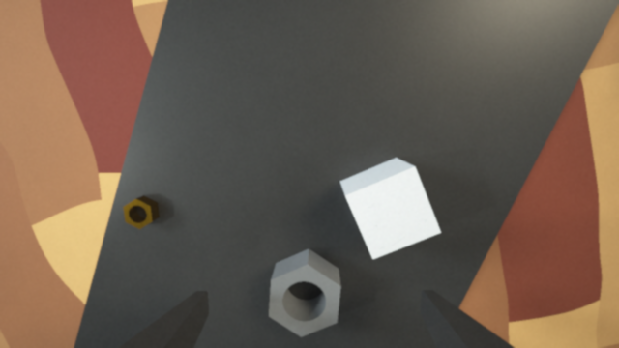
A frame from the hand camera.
Q1. Which is the more distant of the nut at pixel (305, 309) and the cube at pixel (390, 207)?
(A) the cube
(B) the nut
A1. (B)

Q2. Which is the more distant of the point at (489, 15) and the point at (186, 242)?
(A) the point at (489, 15)
(B) the point at (186, 242)
A2. (B)

Q3. Which is the more distant of the point at (32, 344) and the point at (540, 161)?
(A) the point at (32, 344)
(B) the point at (540, 161)
A3. (A)

